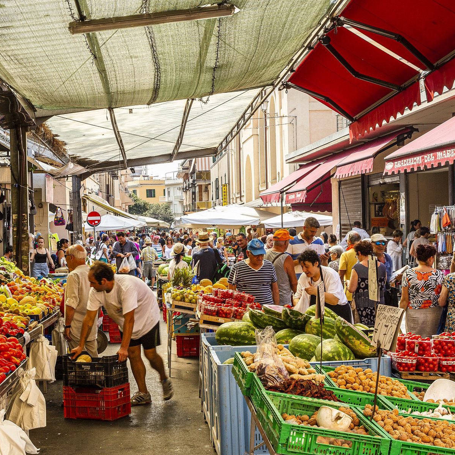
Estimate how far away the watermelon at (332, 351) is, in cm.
475.8
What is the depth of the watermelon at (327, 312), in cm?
582.2
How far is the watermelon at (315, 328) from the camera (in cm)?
532.8
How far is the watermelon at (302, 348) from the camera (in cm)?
510.5
